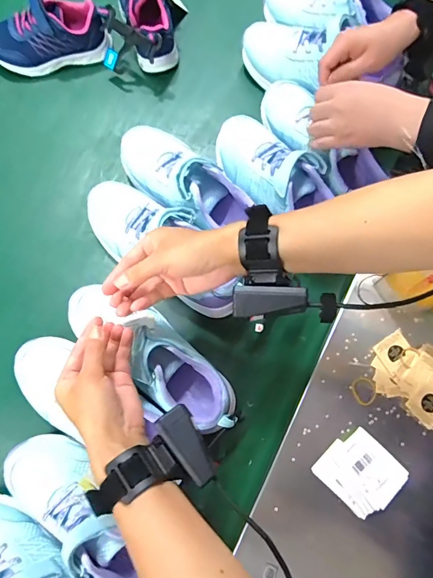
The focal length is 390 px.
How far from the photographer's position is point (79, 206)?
1.894 feet

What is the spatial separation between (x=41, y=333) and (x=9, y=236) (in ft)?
0.510

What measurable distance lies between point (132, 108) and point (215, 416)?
472mm

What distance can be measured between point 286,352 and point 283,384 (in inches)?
1.67

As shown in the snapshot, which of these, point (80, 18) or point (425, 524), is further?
point (80, 18)

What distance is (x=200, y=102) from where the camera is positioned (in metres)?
0.626

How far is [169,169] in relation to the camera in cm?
51.6

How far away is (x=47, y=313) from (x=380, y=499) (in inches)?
19.06

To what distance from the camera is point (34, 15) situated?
0.582m

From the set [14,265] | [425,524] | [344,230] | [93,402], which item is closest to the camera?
[344,230]

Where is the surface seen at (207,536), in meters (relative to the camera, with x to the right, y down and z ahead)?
(-0.007, 0.189, 0.285)

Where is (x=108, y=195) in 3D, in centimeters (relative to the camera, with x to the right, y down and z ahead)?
(-13.9, -11.9, 51.9)

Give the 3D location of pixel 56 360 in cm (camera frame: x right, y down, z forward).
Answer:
(-18.5, 8.4, 45.4)

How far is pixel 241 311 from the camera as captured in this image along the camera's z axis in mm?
364

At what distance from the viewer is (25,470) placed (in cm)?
41.9

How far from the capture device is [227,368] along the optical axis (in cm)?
50.2

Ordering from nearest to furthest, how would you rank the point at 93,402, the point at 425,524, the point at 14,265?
the point at 93,402 → the point at 425,524 → the point at 14,265

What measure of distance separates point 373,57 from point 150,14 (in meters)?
0.331

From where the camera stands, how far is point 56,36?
0.595 meters

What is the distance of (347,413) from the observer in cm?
46.8

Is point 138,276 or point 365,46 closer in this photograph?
point 138,276

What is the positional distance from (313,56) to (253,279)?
1.303 ft
